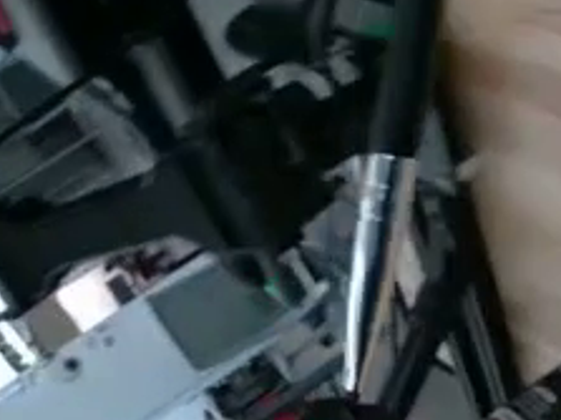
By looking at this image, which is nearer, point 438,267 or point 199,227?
point 199,227

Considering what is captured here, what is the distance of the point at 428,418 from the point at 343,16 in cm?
43.1

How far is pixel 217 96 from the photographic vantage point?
1.558 feet

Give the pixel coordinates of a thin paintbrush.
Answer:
(393,116)

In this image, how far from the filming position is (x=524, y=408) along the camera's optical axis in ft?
1.60

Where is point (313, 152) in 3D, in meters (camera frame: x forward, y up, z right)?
(0.474, 0.032, 0.019)

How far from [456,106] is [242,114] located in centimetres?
12.7

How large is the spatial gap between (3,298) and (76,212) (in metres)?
0.09

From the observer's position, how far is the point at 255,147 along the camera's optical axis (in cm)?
45.6

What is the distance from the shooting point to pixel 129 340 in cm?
344.1

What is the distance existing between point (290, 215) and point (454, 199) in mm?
120

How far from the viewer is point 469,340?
2.095 ft

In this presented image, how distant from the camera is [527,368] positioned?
617mm

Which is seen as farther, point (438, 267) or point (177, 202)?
point (438, 267)

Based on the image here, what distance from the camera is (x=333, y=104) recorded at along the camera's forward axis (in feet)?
1.58

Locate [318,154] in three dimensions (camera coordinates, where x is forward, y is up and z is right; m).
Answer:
(0.476, 0.031, 0.022)

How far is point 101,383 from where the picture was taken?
3429mm
